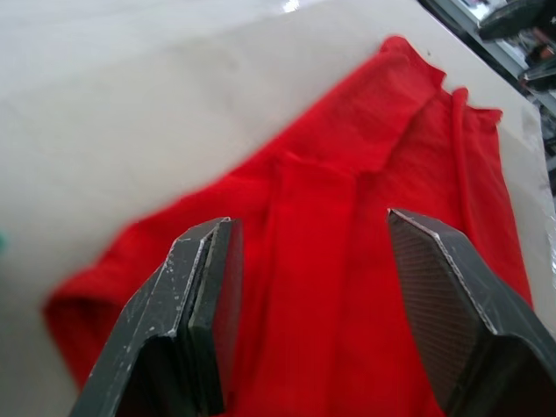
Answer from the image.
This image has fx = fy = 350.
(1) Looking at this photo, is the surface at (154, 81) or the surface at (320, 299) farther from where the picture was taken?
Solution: the surface at (154, 81)
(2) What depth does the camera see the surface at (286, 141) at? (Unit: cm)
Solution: approximately 19.2 cm
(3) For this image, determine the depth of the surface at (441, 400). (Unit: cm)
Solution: approximately 6.6 cm
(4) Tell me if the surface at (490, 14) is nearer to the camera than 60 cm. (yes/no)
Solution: yes
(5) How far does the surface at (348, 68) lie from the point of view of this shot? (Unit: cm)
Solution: approximately 29.7 cm
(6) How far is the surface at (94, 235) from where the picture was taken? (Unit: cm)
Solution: approximately 12.0 cm
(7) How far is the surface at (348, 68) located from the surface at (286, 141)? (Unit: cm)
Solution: approximately 14.6 cm
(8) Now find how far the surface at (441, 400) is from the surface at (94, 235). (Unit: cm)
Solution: approximately 11.3 cm
